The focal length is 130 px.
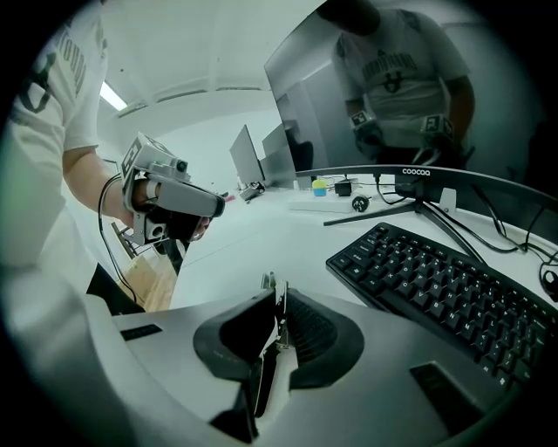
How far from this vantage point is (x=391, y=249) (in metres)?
0.146

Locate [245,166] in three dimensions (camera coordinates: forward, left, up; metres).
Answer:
(1.002, 0.291, 0.467)

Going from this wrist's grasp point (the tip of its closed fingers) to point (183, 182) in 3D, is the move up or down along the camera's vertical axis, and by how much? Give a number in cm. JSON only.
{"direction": "up", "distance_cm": 11.6}

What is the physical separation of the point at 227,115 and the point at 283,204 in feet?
11.707

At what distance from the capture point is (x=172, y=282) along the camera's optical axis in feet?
4.822

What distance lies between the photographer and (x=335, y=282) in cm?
15.6

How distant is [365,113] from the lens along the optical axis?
16.1cm

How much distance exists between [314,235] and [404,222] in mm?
194

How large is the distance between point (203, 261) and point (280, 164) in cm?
73.7

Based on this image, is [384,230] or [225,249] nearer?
[384,230]

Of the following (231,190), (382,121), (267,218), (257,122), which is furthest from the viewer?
(257,122)

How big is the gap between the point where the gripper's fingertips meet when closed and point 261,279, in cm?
10.1

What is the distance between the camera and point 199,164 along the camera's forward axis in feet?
8.438

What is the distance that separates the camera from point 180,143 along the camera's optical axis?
230.5cm

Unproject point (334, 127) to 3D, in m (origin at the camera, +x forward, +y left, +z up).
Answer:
(0.224, -0.109, 0.196)

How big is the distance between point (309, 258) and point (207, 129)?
3688mm

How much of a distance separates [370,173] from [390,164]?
0.040 m

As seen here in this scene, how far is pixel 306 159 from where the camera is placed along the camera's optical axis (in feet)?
1.092

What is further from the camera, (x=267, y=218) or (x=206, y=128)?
(x=206, y=128)

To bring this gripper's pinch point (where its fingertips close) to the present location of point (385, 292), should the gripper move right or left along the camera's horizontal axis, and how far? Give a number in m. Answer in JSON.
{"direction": "right", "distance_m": 0.115}

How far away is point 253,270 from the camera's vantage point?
0.224 meters

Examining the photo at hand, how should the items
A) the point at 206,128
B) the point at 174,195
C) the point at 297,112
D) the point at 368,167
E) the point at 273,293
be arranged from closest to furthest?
the point at 273,293 → the point at 174,195 → the point at 368,167 → the point at 297,112 → the point at 206,128

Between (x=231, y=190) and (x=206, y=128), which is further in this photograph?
(x=206, y=128)

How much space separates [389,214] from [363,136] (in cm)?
16.7

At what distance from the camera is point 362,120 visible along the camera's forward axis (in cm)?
17.3

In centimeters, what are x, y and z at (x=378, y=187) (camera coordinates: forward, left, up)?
(23.7, -20.7, 7.7)

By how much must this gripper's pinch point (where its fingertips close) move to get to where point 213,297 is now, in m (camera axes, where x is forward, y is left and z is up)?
(0.076, 0.103, -0.066)
